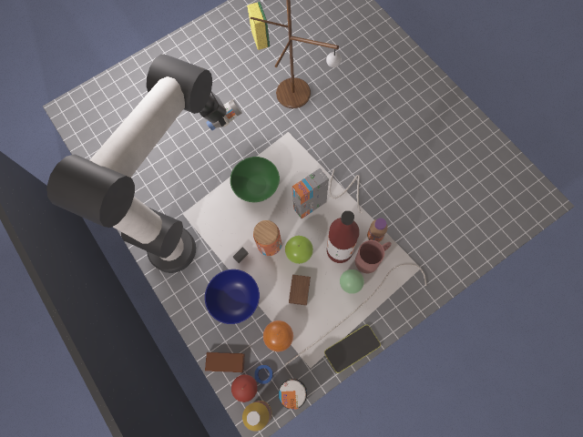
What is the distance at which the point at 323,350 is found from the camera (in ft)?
4.192

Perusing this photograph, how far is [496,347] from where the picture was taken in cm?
189.3

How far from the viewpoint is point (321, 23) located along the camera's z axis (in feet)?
5.340

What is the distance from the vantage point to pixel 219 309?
1.306 metres

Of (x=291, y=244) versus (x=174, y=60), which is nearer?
(x=174, y=60)

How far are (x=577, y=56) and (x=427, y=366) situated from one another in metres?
1.681

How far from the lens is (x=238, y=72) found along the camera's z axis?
1575mm

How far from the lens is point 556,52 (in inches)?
91.54

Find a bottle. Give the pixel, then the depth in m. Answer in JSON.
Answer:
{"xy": [377, 229], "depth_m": 1.281}

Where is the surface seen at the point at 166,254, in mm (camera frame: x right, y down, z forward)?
(-317, 91, 1197)

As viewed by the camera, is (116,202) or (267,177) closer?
(116,202)

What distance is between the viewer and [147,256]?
1.383m

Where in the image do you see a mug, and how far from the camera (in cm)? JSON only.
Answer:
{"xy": [371, 256], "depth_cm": 135.3}

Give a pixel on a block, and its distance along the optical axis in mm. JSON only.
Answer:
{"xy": [299, 289], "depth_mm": 1307}

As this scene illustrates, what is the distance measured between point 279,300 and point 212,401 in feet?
2.562

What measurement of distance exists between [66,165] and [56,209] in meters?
1.090

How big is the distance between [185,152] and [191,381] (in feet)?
3.121

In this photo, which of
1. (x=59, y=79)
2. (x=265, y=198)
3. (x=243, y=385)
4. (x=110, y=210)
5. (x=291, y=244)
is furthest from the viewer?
(x=59, y=79)

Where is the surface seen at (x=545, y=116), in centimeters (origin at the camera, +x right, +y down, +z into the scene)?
(118.7, -47.5, 221.4)

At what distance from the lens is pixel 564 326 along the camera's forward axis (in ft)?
6.266
